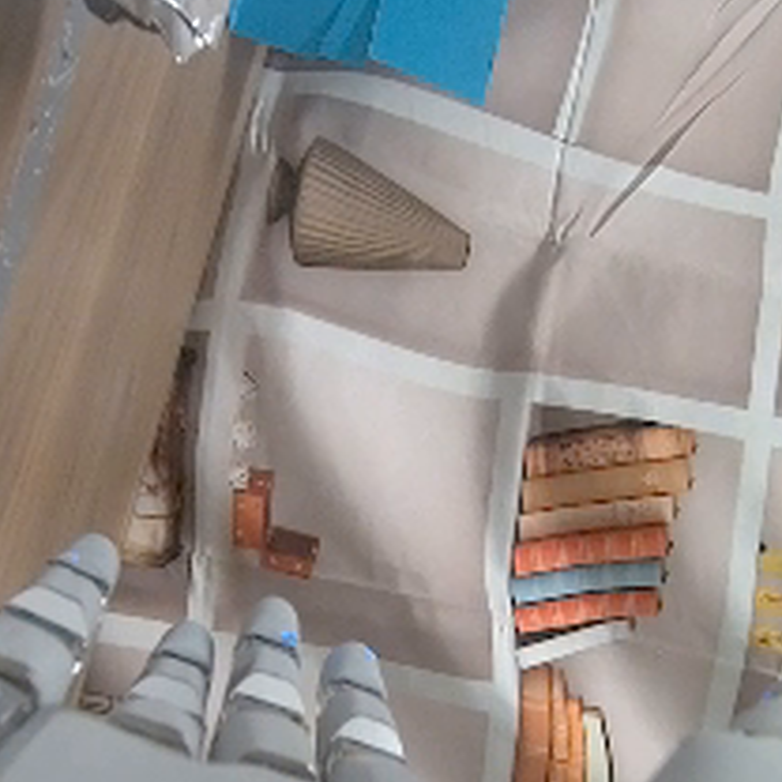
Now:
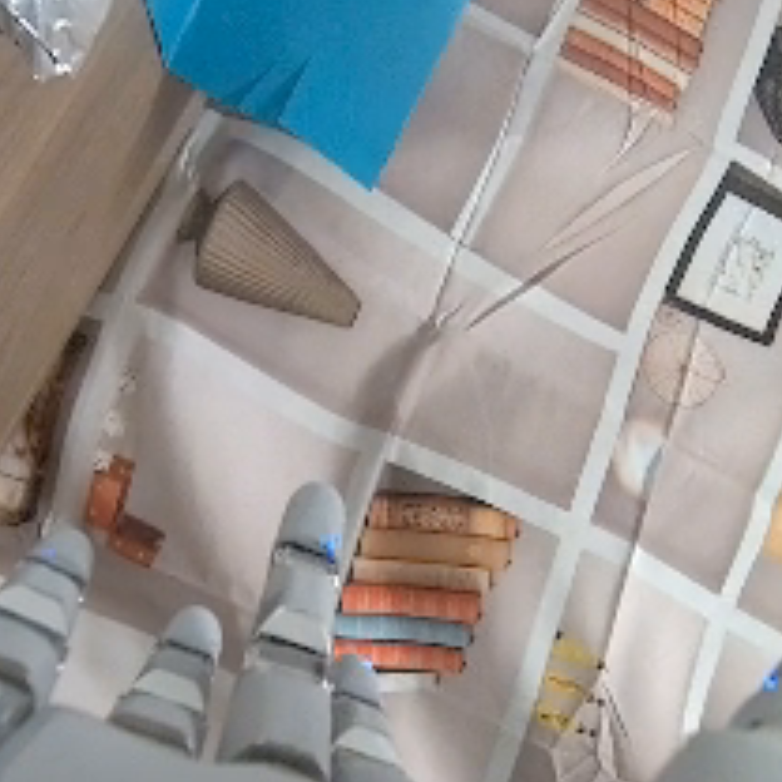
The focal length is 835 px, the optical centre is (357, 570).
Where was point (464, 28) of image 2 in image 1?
out of view
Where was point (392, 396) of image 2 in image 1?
[525, 331]
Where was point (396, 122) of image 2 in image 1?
[493, 19]
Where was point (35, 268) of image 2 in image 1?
[145, 291]
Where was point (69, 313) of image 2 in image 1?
[176, 332]
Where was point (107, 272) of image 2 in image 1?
[202, 277]
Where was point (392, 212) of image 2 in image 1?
[487, 127]
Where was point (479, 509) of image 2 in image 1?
[647, 431]
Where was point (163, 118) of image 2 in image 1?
[231, 92]
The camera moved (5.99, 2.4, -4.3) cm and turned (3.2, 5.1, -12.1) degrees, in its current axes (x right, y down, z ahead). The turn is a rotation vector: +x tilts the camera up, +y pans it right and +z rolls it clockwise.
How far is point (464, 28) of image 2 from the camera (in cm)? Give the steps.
Same point in image 1: out of view, so can't triangulate
Depth ~ 63.2 cm
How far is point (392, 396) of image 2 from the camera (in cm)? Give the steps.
Same point in image 1: (525, 331)
Lens distortion: small, but non-square pixels can throw off triangulation
Depth ~ 60.8 cm
